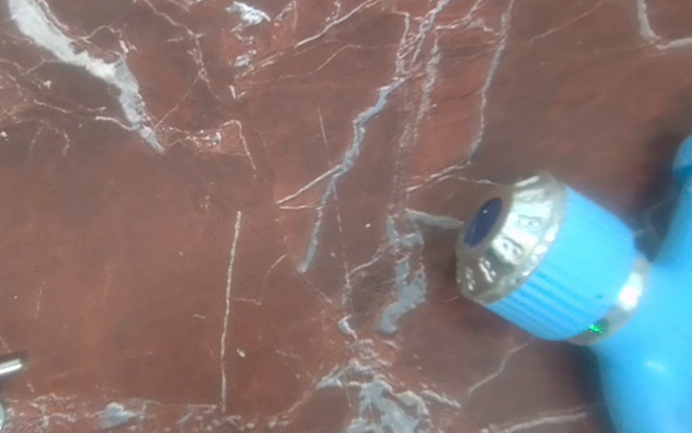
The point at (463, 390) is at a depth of 17.9 cm.
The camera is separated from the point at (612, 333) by 16.3 cm.
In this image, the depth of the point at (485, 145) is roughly 19.9 cm.
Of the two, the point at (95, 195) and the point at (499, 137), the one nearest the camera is the point at (95, 195).
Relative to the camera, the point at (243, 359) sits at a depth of 16.8 cm.
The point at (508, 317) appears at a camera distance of 16.4 cm.
